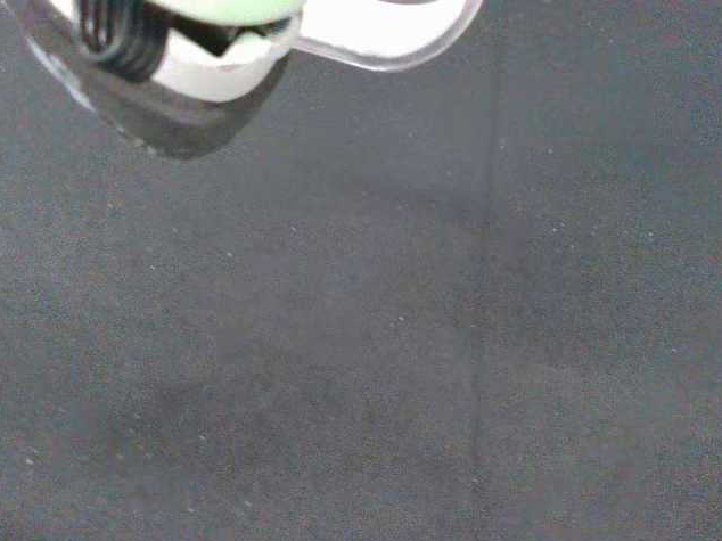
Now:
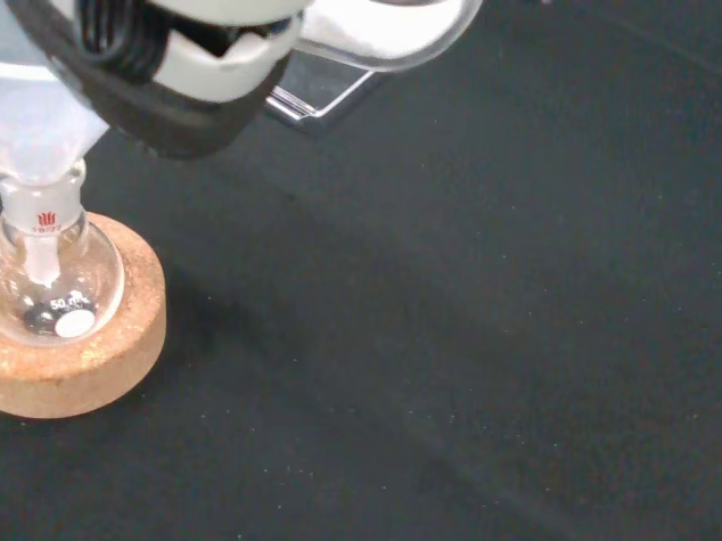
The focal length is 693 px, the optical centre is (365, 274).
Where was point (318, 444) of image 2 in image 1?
out of view
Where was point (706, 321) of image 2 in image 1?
[395, 215]
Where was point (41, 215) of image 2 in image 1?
out of view
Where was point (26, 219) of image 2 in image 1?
out of view
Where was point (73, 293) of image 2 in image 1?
out of view
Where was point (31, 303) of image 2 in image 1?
out of view
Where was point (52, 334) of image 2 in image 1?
out of view
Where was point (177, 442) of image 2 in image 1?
out of view
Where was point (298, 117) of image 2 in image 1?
out of view
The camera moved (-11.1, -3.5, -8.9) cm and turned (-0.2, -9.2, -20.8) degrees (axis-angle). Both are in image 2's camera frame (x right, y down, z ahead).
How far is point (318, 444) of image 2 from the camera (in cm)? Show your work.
Same point in image 1: out of view, so can't triangulate
Estimated depth: about 26.8 cm
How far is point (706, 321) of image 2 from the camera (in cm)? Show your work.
Same point in image 1: (395, 215)
Lens distortion: small
Without the rotation = (395, 215) rotated by (0.2, 9.2, 20.8) degrees = (526, 246)
Parallax in x = 526 - 706 = -180 px
Pixels from centre = 526 - 365 = 161 px
Depth = (focal length * move right - pixels from centre * move ahead) / parallax = (693 * (-11.1) - 161 * (-8.9)) / (-180) = (-7692.3 - (-1432.9)) / (-180) = -6259.4 / (-180) = 34.8 cm
